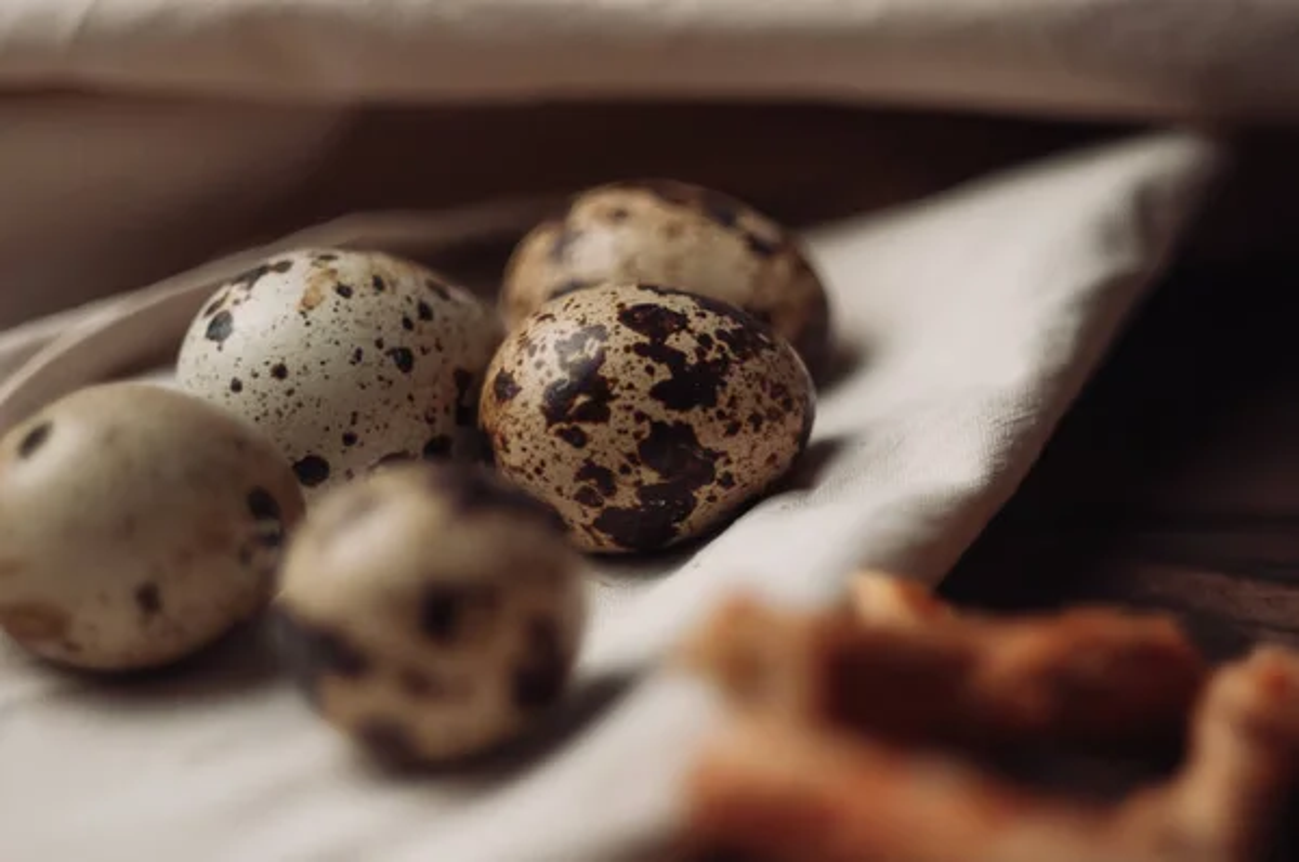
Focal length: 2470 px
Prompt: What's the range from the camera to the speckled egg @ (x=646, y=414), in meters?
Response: 0.230 meters from the camera.

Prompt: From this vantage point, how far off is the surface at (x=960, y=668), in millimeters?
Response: Estimated at 186 millimeters.

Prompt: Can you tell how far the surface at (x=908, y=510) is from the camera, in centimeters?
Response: About 22.4 centimeters.

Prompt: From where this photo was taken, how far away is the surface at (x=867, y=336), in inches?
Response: 11.2 inches.

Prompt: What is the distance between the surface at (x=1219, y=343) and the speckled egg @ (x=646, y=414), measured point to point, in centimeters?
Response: roughly 9.6 centimeters

